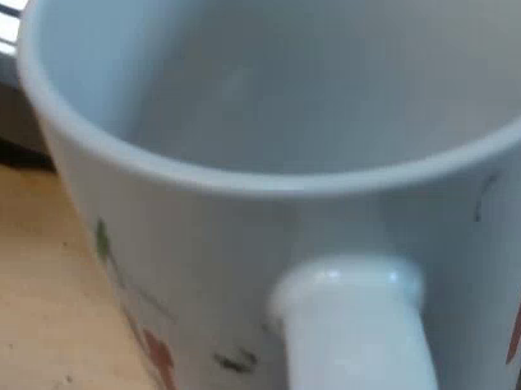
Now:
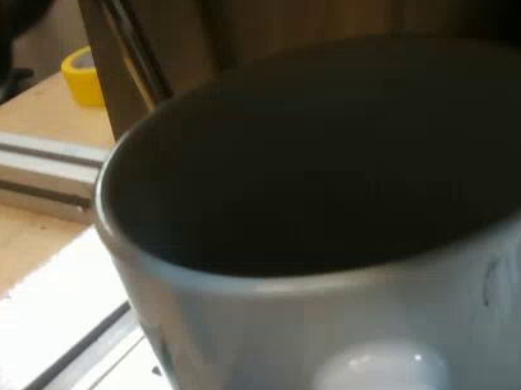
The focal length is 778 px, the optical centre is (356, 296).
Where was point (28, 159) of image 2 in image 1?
out of view
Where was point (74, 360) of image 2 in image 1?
out of view
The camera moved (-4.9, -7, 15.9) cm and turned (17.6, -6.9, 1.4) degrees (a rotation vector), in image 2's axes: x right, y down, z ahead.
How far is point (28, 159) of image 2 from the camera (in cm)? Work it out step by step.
Match in image 1: out of view, so can't triangulate
Depth: about 46.1 cm
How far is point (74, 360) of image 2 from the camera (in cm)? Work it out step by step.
Match in image 1: out of view, so can't triangulate
Depth: about 26.3 cm
